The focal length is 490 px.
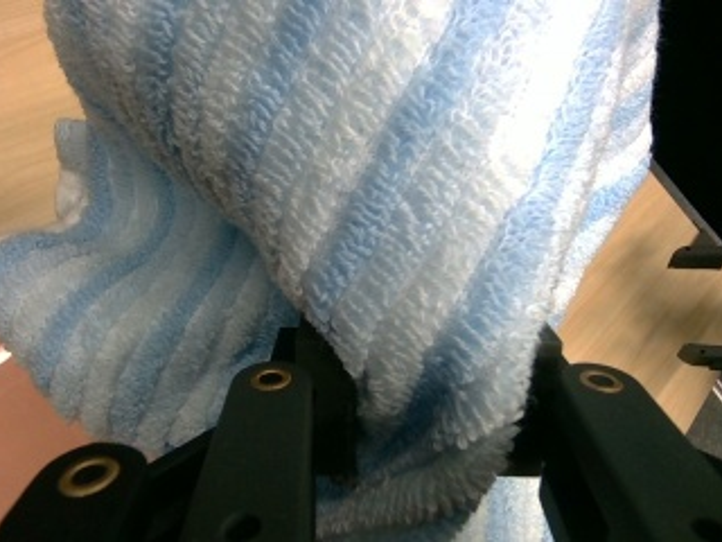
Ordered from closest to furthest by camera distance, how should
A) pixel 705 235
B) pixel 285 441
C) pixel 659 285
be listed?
pixel 285 441
pixel 659 285
pixel 705 235

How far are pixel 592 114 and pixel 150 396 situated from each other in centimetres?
9.7

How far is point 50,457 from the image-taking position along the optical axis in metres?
0.246

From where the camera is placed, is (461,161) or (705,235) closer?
(461,161)

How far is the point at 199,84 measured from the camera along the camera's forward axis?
7.5cm

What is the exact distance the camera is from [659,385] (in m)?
0.405

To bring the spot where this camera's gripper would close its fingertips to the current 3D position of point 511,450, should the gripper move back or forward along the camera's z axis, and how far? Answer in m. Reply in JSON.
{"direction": "back", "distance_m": 0.038}

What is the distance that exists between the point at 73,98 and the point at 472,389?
1.117 feet

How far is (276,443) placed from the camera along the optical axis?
2.32 inches

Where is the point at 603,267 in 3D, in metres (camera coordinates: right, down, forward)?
(0.214, -0.003, 0.430)

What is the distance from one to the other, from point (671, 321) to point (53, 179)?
49.6cm

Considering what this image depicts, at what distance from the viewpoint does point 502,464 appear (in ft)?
0.240

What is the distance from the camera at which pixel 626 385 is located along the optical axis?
0.071 meters

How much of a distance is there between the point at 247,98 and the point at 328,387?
45 millimetres

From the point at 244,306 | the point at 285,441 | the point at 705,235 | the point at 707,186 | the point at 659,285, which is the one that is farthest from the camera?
the point at 707,186

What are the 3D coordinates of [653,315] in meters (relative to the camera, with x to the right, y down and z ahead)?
(0.260, 0.039, 0.431)

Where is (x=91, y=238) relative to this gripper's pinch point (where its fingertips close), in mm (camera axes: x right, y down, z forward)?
(-78, -16, 10)

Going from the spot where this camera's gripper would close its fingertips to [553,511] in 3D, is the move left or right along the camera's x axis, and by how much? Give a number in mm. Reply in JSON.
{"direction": "right", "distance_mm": 18}

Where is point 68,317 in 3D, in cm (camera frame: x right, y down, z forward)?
(-6.3, 1.0, 10.5)

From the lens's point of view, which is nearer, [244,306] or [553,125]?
[553,125]

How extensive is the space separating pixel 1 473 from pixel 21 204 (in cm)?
14.5

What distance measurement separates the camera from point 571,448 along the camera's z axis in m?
0.064

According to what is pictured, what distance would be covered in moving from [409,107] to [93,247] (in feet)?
0.307

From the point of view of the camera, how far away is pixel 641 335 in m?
0.418

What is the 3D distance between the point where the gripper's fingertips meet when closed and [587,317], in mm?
340

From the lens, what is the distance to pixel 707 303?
46.2 centimetres

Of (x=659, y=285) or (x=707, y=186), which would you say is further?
(x=707, y=186)
